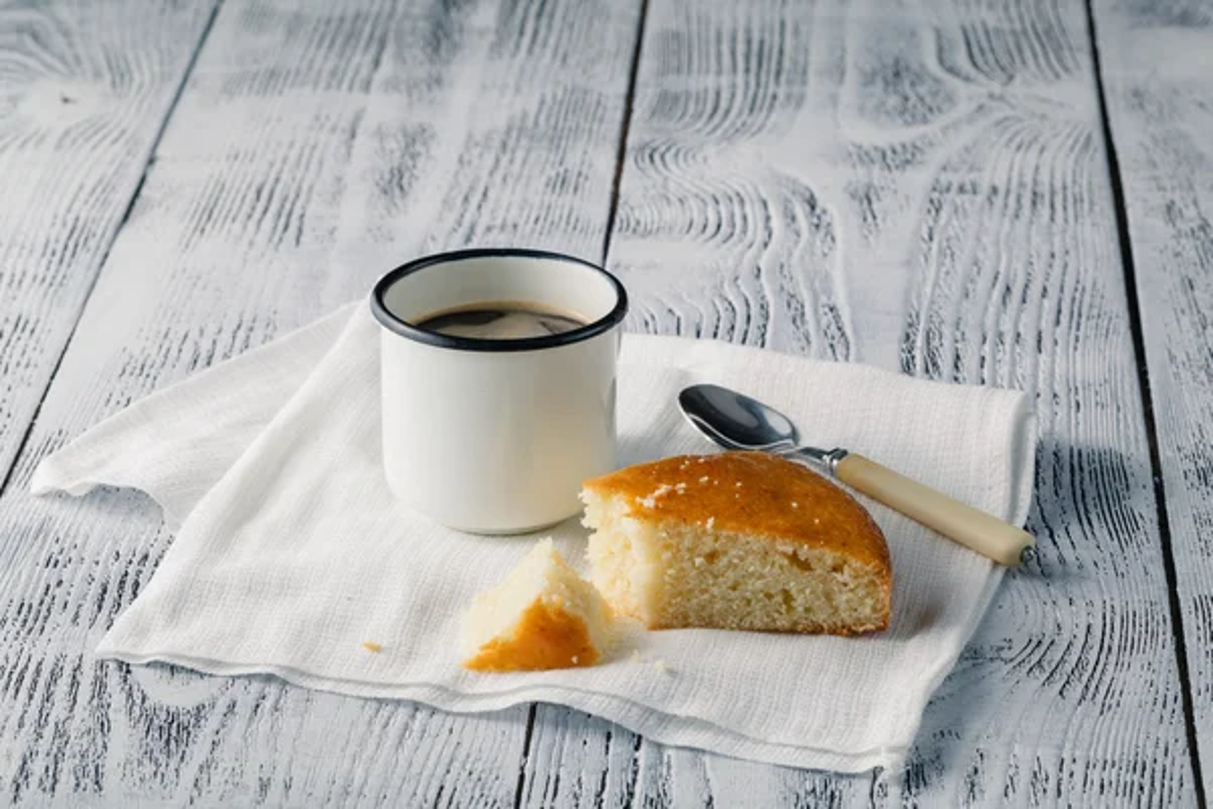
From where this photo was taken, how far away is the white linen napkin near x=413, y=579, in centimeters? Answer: It's 87.6 centimeters away.
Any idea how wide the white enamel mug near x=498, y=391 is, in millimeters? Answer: Looks like 93 millimeters.
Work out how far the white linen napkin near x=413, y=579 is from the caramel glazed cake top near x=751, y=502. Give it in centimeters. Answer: They're about 11.3 centimeters apart.
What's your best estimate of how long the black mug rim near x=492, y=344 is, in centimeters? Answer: Roughly 8.3 centimeters.
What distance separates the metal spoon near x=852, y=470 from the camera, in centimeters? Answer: Maybe 93.4 centimeters.
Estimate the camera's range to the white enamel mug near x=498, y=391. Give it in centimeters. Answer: Estimated at 87.8 centimeters.
